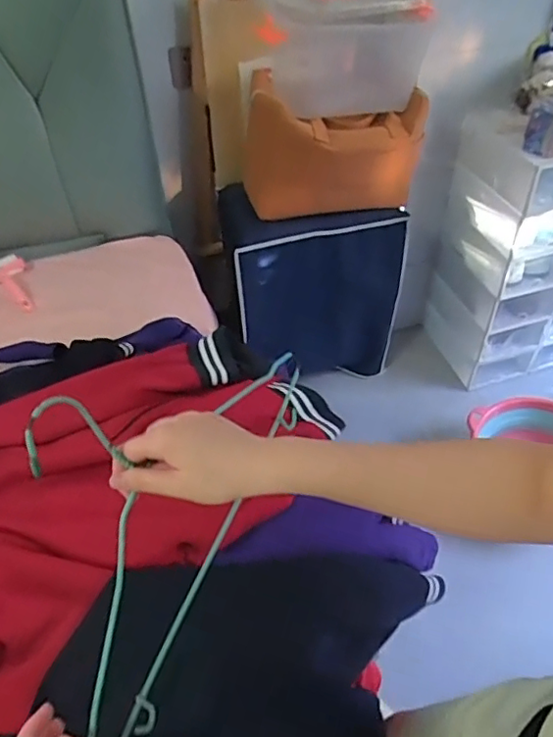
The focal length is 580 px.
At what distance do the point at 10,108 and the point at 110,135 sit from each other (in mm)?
202

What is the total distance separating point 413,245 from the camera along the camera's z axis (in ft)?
5.234

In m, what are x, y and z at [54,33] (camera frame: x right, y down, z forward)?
(-0.414, -0.625, 1.076)

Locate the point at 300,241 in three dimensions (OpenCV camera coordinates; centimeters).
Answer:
(5.6, -29.3, 132.6)

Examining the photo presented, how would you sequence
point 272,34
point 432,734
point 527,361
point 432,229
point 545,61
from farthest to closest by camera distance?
point 527,361 > point 432,229 > point 545,61 > point 272,34 > point 432,734

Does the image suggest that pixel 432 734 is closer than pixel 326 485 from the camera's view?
No

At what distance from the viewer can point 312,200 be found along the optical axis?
126.5cm

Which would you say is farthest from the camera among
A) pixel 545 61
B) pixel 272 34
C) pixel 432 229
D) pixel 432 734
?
pixel 432 229

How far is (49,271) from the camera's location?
4.178 ft

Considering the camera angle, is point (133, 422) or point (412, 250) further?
point (412, 250)

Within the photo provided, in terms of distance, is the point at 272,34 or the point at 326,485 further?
the point at 272,34

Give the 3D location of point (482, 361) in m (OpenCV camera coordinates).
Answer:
(0.583, -0.022, 1.624)

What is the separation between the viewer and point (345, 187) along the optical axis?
123.1 cm

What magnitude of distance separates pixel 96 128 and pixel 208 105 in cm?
26.7

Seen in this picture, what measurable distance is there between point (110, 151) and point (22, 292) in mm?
368

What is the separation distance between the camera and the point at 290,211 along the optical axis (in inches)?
51.12

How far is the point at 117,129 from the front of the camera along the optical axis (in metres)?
1.267

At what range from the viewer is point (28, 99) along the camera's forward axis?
1144 millimetres

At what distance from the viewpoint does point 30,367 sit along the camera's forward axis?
1.005 metres

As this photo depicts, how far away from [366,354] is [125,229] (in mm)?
772

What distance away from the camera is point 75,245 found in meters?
1.330

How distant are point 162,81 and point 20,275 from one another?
54.0cm

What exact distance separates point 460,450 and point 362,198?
0.961 metres
